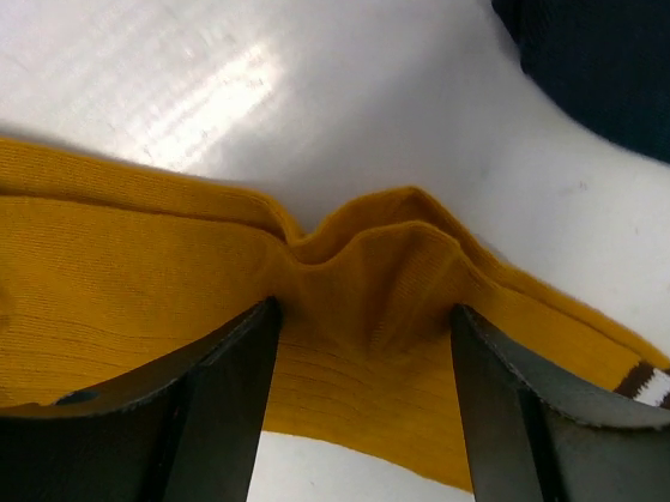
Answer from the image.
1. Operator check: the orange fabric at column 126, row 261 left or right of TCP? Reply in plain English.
Left, as far as I can tell.
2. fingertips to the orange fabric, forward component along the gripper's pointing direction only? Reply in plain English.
It's 0.013 m.
